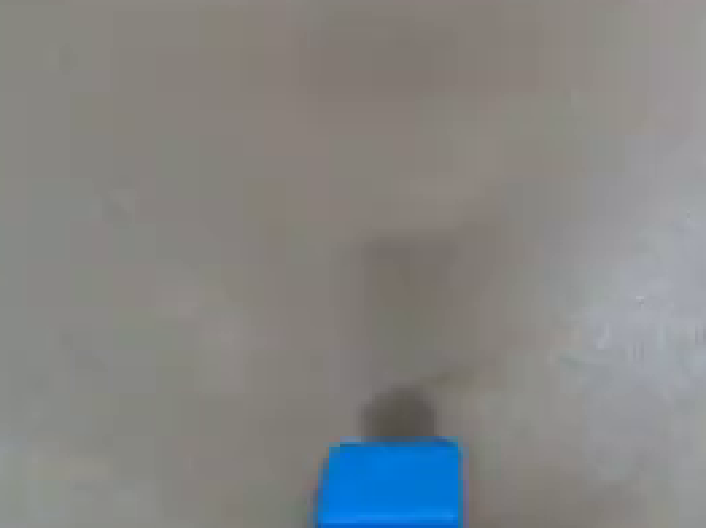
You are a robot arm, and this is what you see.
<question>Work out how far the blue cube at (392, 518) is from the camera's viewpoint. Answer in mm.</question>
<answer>About 134 mm from the camera.</answer>
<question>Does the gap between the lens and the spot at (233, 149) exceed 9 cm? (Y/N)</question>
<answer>Y.</answer>
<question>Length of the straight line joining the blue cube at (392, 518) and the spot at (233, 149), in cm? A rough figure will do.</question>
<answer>The distance is about 5 cm.</answer>
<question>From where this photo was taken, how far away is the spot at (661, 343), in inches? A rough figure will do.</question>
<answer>Roughly 6 in from the viewpoint.</answer>
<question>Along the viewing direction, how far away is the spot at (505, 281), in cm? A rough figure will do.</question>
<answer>Its depth is about 15 cm.</answer>
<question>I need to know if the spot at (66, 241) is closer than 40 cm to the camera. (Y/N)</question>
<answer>Y.</answer>
